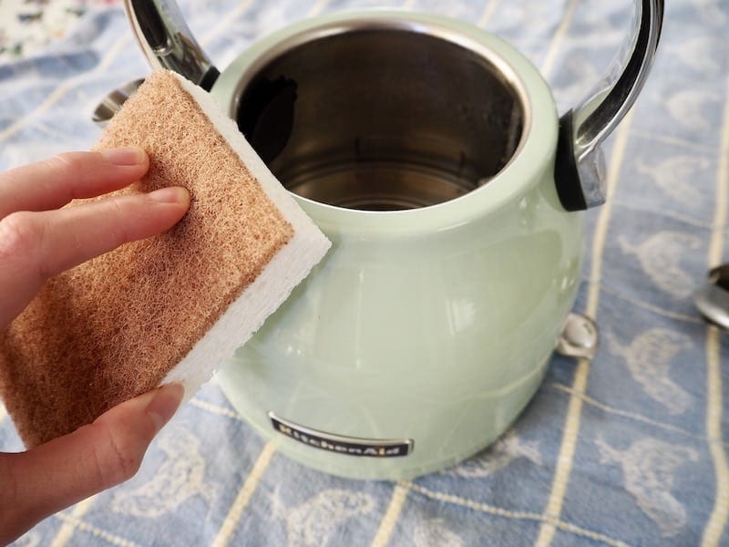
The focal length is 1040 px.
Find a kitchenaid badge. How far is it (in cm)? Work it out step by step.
Pixel: (343, 441)
Edges: (273, 427), (408, 452)
Size in the image = sqrt((408 - 273)^2 + (452 - 427)^2) = 137 px
Actual size ≈ 5.7 cm
Distance = focal length * actual size / size in the image = 1040 * 5.7 / 137 = 43.3 cm
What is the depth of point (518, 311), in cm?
39.5
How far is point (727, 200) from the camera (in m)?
0.584
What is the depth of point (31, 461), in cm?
36.2
